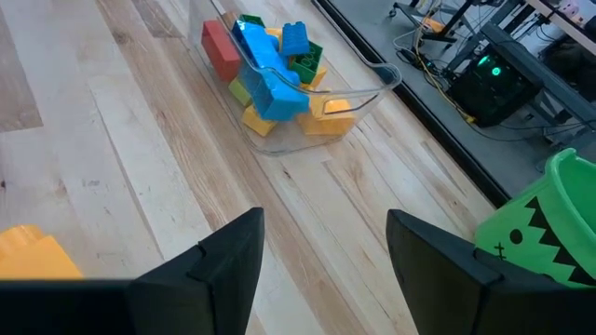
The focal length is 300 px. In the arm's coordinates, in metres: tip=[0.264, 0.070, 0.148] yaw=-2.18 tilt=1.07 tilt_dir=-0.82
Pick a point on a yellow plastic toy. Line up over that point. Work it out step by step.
Yellow plastic toy: at (33, 257)
Where the gripper would land: (230, 318)
Gap right in the image ≈ -0.129 m
Gap up in the image ≈ 0.016 m
Image right, in the arm's axes = (cos(yaw), sin(yaw)) = (cos(-2.18), sin(-2.18)) = (-0.572, -0.820)
Image up, in the arm's axes = (-sin(yaw), cos(yaw)) = (0.820, -0.572)
Move = gap right · image right + gap up · image up = -0.129 · (-0.572, -0.820) + 0.016 · (0.820, -0.572) = (0.087, 0.097) m
Target = tip + move = (0.264, 0.070) + (0.087, 0.097) = (0.351, 0.167) m
Distance to move = √(0.087² + 0.097²) = 0.130 m
Already lined up (within 0.02 m)? 0.130 ≥ 0.02, so no
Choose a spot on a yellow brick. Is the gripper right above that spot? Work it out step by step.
Yellow brick: at (259, 125)
Where the gripper would land: (230, 318)
Gap right in the image ≈ 0.001 m
Gap up in the image ≈ 0.197 m
Image right, in the arm's axes = (cos(yaw), sin(yaw)) = (cos(-2.18), sin(-2.18)) = (-0.572, -0.820)
Image up, in the arm's axes = (-sin(yaw), cos(yaw)) = (0.820, -0.572)
Move = gap right · image right + gap up · image up = 0.001 · (-0.572, -0.820) + 0.197 · (0.820, -0.572) = (0.161, -0.114) m
Target = tip + move = (0.264, 0.070) + (0.161, -0.114) = (0.425, -0.044) m
Distance to move = √(0.161² + (-0.114)²) = 0.197 m
Lined up (within 0.02 m)? 0.197 ≥ 0.02, so no
